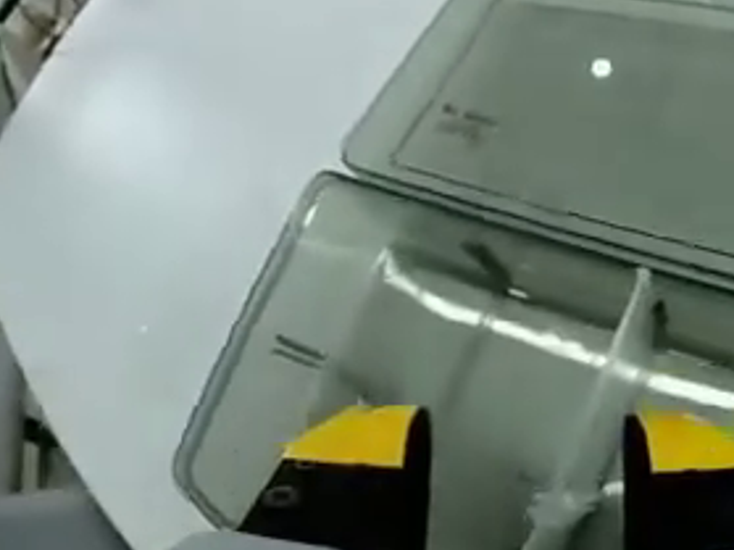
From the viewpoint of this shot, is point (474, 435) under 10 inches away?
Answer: yes
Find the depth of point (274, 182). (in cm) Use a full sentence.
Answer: Point (274, 182) has a depth from the camera of 25.8 centimetres.
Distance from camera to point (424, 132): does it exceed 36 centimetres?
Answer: no
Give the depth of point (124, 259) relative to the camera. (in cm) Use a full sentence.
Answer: Seen from the camera, point (124, 259) lies at a depth of 30.8 centimetres.
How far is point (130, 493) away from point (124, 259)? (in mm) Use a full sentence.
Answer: The Euclidean distance from point (130, 493) to point (124, 259) measures 131 millimetres.
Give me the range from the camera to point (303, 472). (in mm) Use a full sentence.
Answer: The camera is separated from point (303, 472) by 83 millimetres.
